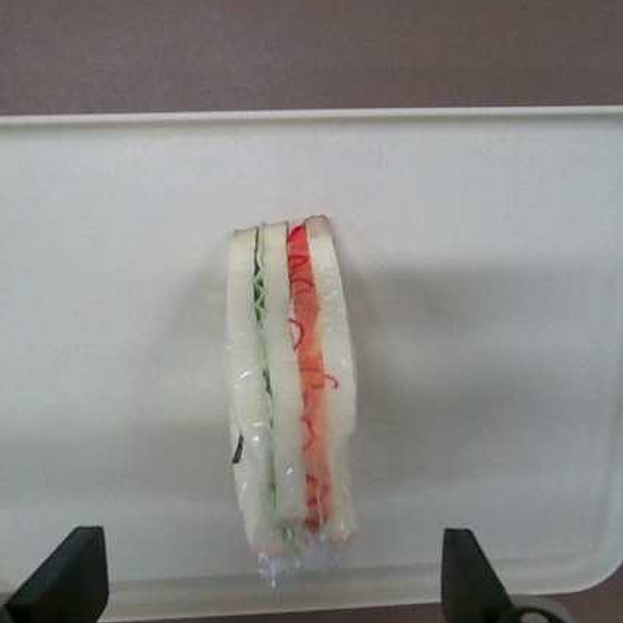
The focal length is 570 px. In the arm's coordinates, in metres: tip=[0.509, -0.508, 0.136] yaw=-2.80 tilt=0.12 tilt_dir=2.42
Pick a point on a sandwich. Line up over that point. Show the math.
Sandwich: pixel (290, 389)
Going straight down, the gripper lands at: (279, 443)
Error right in the image ~ 0.004 m
Error up in the image ~ 0.021 m
Image right, in the arm's axes = (cos(yaw), sin(yaw)) = (cos(-2.80), sin(-2.80)) = (-0.942, -0.335)
Image up, in the arm's axes = (-sin(yaw), cos(yaw)) = (0.335, -0.942)
Move = error right * image right + error up * image up = 0.004 * (-0.942, -0.335) + 0.021 * (0.335, -0.942) = (0.003, -0.021) m
Goal = tip + move = (0.509, -0.508) + (0.003, -0.021) = (0.512, -0.529) m
Distance to move = sqrt(0.003**2 + (-0.021)**2) = 0.021 m
Lined up before moving (within 0.02 m)? 0.021 >= 0.02, so no
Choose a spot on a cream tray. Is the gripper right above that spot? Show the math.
Cream tray: pixel (22, 285)
Going straight down, the gripper lands at: (279, 443)
Error right in the image ~ -0.121 m
Error up in the image ~ 0.055 m
Image right, in the arm's axes = (cos(yaw), sin(yaw)) = (cos(-2.80), sin(-2.80)) = (-0.942, -0.335)
Image up, in the arm's axes = (-sin(yaw), cos(yaw)) = (0.335, -0.942)
Move = error right * image right + error up * image up = -0.121 * (-0.942, -0.335) + 0.055 * (0.335, -0.942) = (0.132, -0.011) m
Goal = tip + move = (0.509, -0.508) + (0.132, -0.011) = (0.641, -0.519) m
Distance to move = sqrt(0.132**2 + (-0.011)**2) = 0.132 m
Lined up (within 0.02 m)? 0.132 >= 0.02, so no
